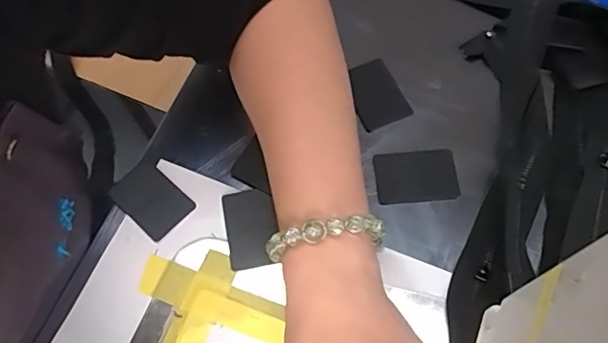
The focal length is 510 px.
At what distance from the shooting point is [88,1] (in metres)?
0.233

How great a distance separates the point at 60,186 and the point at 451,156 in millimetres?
238

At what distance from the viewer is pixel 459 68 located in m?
0.367

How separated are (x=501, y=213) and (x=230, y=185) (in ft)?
0.556

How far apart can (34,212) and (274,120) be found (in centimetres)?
13.3

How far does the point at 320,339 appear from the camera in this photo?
246 mm

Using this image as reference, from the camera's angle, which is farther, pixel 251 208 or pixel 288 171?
pixel 251 208

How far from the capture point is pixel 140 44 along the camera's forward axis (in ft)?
0.993

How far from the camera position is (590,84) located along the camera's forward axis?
34.7cm

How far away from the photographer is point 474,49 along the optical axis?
0.367 meters

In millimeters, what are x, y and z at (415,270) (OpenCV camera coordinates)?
(68, 60, 306)

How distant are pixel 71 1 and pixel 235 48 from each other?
0.106 metres

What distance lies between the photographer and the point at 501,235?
28.8cm

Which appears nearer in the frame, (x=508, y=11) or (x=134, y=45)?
(x=134, y=45)

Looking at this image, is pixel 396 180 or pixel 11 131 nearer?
pixel 11 131

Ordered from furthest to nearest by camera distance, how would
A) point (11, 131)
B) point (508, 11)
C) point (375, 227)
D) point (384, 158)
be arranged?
1. point (508, 11)
2. point (384, 158)
3. point (375, 227)
4. point (11, 131)

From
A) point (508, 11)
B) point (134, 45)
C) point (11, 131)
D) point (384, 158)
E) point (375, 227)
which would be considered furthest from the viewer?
point (508, 11)

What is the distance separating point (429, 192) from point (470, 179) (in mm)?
28

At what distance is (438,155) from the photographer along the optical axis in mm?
335

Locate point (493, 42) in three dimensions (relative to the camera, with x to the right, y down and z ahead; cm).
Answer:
(13.8, -9.4, 37.3)

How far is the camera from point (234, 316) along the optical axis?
11.80 inches

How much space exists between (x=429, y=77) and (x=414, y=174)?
0.078m

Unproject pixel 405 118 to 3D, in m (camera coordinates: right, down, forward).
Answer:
(0.069, -0.036, 0.350)
